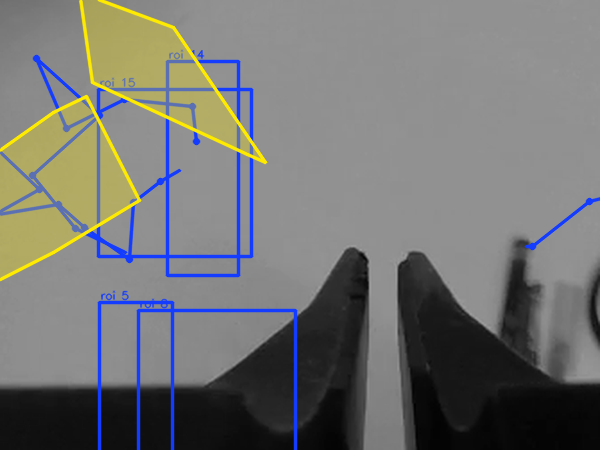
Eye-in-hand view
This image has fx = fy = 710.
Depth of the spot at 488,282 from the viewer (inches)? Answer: About 14 in.
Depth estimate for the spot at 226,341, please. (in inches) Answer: About 16 in.
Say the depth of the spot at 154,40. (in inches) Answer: About 19 in.
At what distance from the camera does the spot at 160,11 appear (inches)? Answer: About 19 in.
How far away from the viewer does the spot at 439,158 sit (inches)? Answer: About 16 in.
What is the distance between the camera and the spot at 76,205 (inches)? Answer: About 18 in.
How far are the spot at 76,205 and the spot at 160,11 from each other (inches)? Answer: About 6 in.
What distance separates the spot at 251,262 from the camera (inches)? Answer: About 16 in.
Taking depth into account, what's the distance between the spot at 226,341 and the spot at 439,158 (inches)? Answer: About 6 in.
